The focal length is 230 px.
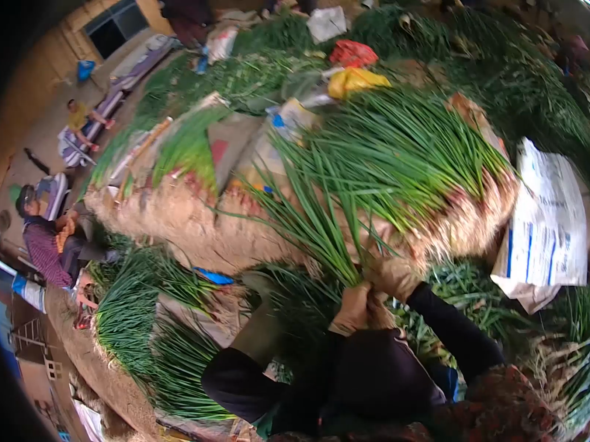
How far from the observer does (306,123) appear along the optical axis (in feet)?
2.481

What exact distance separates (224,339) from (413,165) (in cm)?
90.9

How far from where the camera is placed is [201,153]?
728 millimetres

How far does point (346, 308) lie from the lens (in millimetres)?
409

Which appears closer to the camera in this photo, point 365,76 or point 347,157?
point 347,157

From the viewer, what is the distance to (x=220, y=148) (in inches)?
29.45

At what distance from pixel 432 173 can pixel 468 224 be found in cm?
17.0

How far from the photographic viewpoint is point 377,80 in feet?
3.432

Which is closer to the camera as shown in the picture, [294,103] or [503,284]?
[503,284]

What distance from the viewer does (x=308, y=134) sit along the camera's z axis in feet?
2.448

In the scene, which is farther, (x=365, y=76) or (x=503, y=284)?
(x=365, y=76)

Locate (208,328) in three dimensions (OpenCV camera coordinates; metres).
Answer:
(-0.379, 0.452, 0.838)

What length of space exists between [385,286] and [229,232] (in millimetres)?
488

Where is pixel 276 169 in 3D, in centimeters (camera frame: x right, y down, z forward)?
(-5.8, -16.1, 69.3)

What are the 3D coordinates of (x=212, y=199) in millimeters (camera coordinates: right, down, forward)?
(-267, -67, 696)

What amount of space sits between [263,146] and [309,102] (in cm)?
49.5

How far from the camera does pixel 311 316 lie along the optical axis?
616mm

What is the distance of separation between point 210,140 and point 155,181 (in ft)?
0.838

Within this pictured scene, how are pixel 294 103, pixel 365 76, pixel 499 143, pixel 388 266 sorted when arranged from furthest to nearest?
1. pixel 365 76
2. pixel 294 103
3. pixel 499 143
4. pixel 388 266

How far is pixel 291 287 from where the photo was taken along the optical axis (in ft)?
2.415

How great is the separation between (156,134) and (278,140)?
2.623 feet

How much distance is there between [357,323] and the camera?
0.391 metres

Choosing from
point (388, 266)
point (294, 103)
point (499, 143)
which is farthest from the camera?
point (294, 103)
